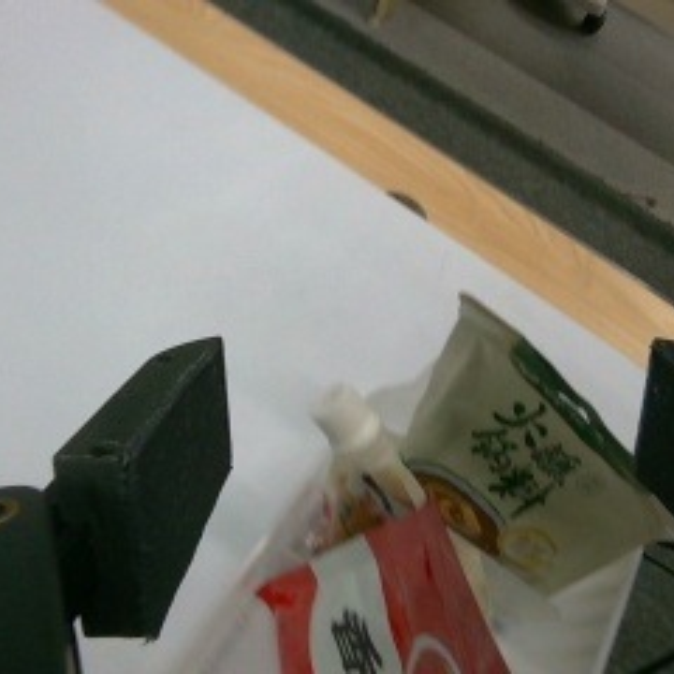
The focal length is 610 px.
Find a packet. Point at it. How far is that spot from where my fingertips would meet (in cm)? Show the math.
Where the fingertips would meet: pixel (429, 371), depth ~ 11.2 cm
Packet: pixel (520, 464), depth ~ 28.7 cm
Ahead = object depth - fingertip depth = 28.7 - 11.2 = 17.5 cm
Right of the fingertips ~ 5.7 cm
Down from the fingertips ~ 5.4 cm
Distance = sqrt(ahead**2 + right**2 + down**2) = sqrt(17.5**2 + 5.7**2 + 5.4**2) = 19.2 cm
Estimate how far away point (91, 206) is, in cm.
39.3
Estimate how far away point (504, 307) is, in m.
0.43
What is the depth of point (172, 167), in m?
0.42
